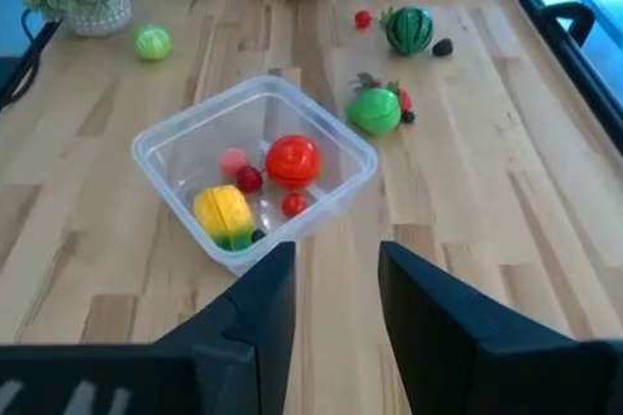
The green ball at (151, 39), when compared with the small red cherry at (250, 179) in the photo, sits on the left.
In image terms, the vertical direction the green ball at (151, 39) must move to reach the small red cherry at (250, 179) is down.
